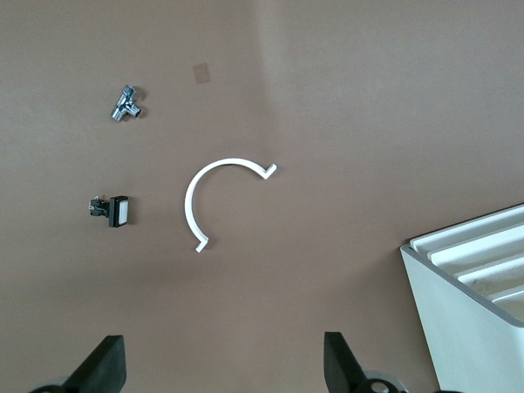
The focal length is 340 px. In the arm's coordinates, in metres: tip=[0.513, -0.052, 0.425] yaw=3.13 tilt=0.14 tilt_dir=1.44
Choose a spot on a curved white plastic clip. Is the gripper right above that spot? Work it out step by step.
Curved white plastic clip: pixel (265, 173)
Where the gripper would land: (245, 193)
Offset right in the picture ≈ 0.034 m
Offset up in the picture ≈ 0.034 m
Picture right, in the arm's axes = (cos(yaw), sin(yaw)) = (cos(3.13), sin(3.13)) = (-1.000, 0.012)
Picture up, in the arm's axes = (-sin(yaw), cos(yaw)) = (-0.012, -1.000)
Move = offset right * picture right + offset up * picture up = 0.034 * (-1.000, 0.012) + 0.034 * (-0.012, -1.000) = (-0.034, -0.034) m
New position = tip + move = (0.513, -0.052) + (-0.034, -0.034) = (0.479, -0.086) m
Length of the move = sqrt((-0.034)^2 + (-0.034)^2) = 0.048 m
Lined up (within 0.02 m)? 0.048 >= 0.02, so no
